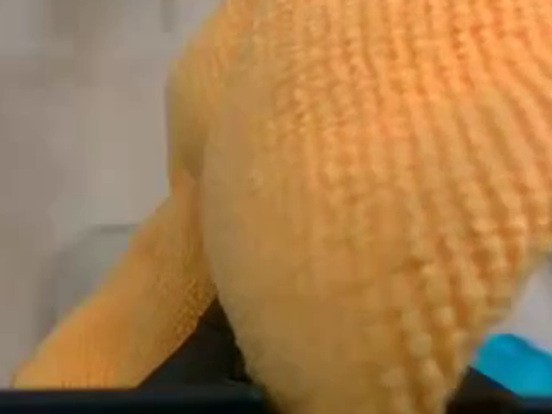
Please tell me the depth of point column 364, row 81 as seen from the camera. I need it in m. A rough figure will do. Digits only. 0.07
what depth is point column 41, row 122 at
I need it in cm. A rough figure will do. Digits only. 37
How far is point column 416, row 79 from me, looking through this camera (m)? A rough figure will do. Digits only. 0.07
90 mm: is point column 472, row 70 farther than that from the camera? no
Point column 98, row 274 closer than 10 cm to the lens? no
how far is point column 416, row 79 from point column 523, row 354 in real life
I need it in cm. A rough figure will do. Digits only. 32
